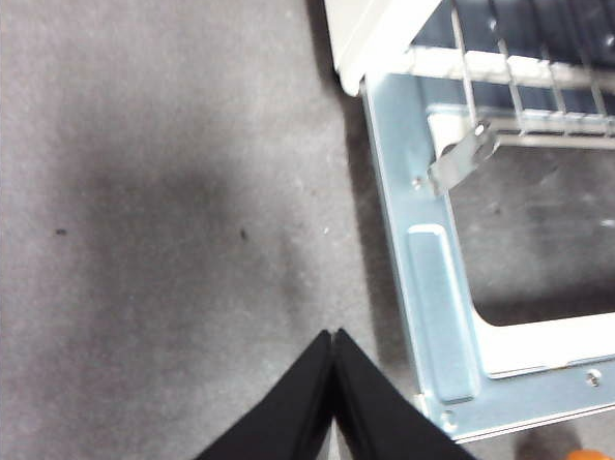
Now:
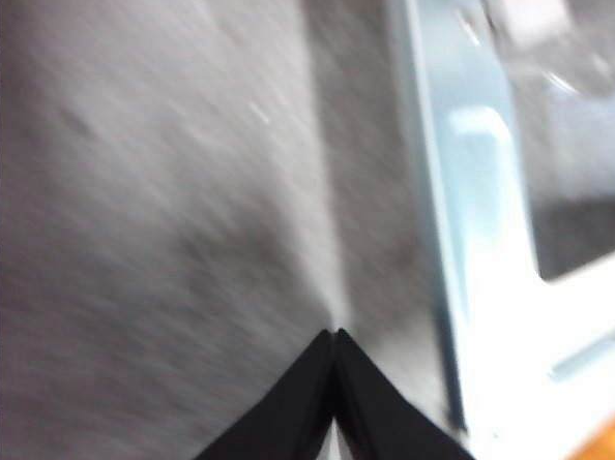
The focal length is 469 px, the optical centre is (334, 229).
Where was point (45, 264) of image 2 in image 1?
[225, 291]
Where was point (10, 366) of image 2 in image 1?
[208, 333]
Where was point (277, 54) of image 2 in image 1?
[335, 200]
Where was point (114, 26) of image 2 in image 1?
[260, 194]
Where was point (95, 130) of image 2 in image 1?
[250, 237]
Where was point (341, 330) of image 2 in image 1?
on the gripper
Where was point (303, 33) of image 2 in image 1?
[350, 189]
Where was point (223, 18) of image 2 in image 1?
[308, 186]
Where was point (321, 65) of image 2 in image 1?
[359, 204]
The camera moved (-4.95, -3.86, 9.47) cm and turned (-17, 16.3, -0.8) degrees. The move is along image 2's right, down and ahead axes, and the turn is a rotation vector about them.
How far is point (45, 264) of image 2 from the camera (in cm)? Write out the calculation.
In image 1: (225, 291)
Lens distortion: small
Corrected for the turn = (225, 291) rotated by (17, -16.3, 0.8) degrees = (68, 146)
Parallax in y = 146 - 264 = -118 px
Pixels from centre = 146 - 229 = -83 px
Depth = (focal length * move down - pixels from centre * move ahead) / parallax = (469 * (-3.86) - (-83) * 9.47) / (-118) = (-1810.34 - (-786.01)) / (-118) = -1024.33 / (-118) = 8.7 cm
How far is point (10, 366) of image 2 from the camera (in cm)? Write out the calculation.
In image 1: (208, 333)
Lens distortion: small
Corrected for the turn = (208, 333) rotated by (17, -16.3, 0.8) degrees = (52, 192)
Parallax in y = 192 - 366 = -174 px
Pixels from centre = 192 - 229 = -37 px
Depth = (focal length * move down - pixels from centre * move ahead) / parallax = (469 * (-3.86) - (-37) * 9.47) / (-174) = (-1810.34 - (-350.39)) / (-174) = -1459.95 / (-174) = 8.4 cm
